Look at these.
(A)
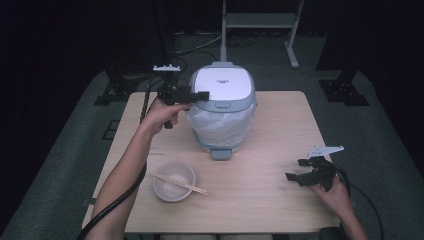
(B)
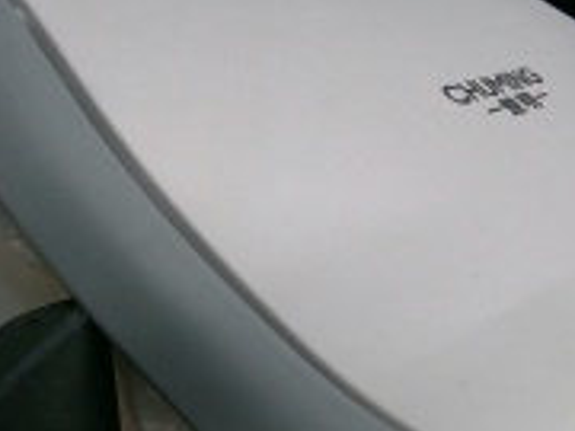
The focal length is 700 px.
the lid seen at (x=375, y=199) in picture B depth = 113 mm.
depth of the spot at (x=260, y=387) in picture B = 80 mm.
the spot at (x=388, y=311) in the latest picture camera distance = 92 mm.
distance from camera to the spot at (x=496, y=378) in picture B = 88 mm.
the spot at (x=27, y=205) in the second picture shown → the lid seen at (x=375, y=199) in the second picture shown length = 52 mm.
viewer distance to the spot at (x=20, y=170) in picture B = 94 mm.
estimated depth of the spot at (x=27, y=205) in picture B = 92 mm.
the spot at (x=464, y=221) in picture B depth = 118 mm.
